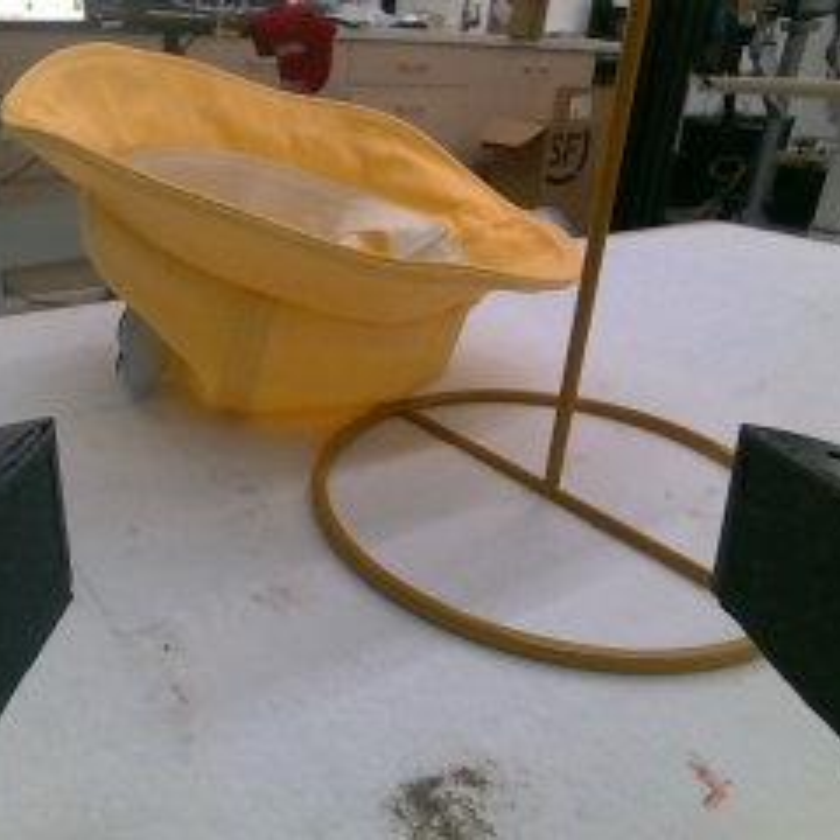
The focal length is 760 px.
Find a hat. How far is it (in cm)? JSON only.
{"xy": [302, 57], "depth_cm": 163.8}
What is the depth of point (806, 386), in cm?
35.0
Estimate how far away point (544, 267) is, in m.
0.309
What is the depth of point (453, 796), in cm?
15.3
